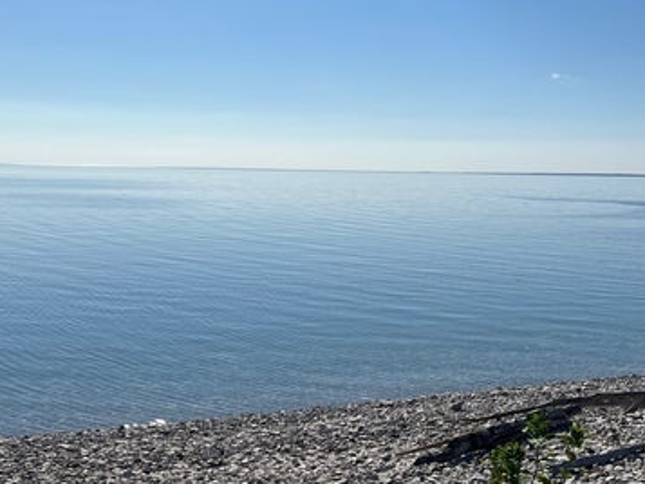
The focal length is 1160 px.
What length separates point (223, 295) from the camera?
50540 mm

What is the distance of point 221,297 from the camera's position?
49.9m

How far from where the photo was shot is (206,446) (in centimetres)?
2057

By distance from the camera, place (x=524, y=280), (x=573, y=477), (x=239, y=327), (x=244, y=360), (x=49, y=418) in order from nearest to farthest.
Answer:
(x=573, y=477), (x=49, y=418), (x=244, y=360), (x=239, y=327), (x=524, y=280)

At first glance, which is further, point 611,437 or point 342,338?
point 342,338

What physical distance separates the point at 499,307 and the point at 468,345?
9196 millimetres

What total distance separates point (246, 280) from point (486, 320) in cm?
1705

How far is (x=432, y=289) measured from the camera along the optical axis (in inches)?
2052

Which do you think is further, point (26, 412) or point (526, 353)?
point (526, 353)

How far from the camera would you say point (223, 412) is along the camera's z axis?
27.9 meters

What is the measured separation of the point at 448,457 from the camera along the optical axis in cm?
1627

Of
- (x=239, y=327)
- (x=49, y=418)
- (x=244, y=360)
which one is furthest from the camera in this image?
(x=239, y=327)

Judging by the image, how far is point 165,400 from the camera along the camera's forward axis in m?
29.5

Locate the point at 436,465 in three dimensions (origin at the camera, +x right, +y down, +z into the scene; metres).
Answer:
(1.59, 3.11, 16.06)

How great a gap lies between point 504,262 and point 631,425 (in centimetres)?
4914

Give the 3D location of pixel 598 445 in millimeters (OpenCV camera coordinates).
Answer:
(3888, 2861, 16086)

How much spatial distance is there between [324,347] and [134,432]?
48.0 feet

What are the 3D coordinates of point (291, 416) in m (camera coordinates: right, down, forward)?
(-0.66, 3.76, 24.97)

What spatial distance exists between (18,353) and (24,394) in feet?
21.2

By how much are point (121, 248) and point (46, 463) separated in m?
56.2

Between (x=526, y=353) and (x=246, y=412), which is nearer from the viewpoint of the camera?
(x=246, y=412)

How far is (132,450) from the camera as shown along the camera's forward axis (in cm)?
2020

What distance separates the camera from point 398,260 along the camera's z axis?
216 feet
